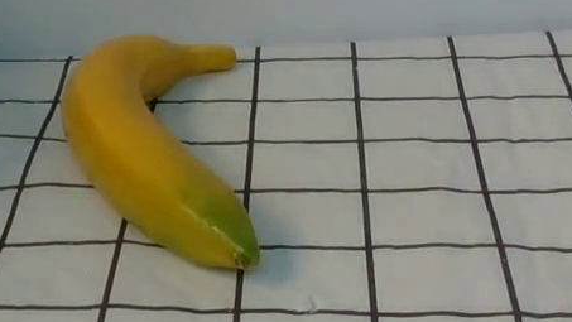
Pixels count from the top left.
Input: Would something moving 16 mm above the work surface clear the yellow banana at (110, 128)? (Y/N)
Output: N
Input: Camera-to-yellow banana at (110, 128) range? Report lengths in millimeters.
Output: 470 mm
